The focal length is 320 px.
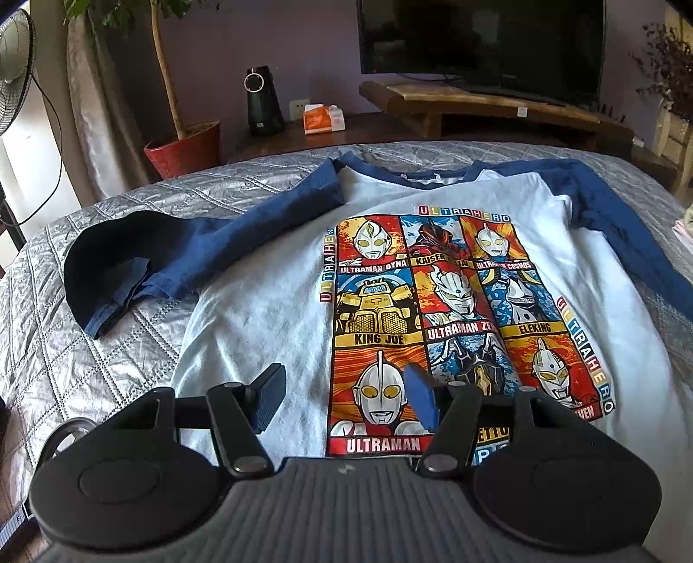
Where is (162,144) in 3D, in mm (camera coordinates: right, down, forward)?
(-563, -463, 811)

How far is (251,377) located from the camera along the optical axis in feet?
0.584

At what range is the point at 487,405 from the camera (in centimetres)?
8.4

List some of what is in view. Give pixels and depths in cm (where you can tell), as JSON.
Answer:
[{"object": "fan", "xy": [13, 69]}, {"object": "black speaker", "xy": [262, 101], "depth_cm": 88.7}, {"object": "white shirt", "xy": [259, 303], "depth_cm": 22.1}, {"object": "red plant pot", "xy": [184, 151], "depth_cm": 76.7}, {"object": "grey quilt", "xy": [87, 346], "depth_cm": 20.0}, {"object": "TV", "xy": [481, 39], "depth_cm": 75.2}]

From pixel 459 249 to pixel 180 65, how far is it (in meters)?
1.256

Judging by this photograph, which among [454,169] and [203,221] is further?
[454,169]

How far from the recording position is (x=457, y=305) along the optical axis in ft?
0.639

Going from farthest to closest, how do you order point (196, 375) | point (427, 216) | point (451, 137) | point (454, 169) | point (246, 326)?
point (451, 137)
point (454, 169)
point (427, 216)
point (246, 326)
point (196, 375)

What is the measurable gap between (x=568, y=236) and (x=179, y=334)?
1.083 ft

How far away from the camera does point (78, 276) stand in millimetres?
216

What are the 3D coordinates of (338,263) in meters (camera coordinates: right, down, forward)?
(-0.004, -0.022, 0.241)

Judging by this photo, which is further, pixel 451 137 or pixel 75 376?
pixel 451 137

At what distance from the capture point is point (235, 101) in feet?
3.377

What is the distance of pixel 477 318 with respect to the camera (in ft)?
0.607

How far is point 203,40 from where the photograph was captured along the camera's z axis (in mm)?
833

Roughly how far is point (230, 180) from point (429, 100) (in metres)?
0.673

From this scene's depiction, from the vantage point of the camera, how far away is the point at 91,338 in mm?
207

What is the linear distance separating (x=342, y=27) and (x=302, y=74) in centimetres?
24.7
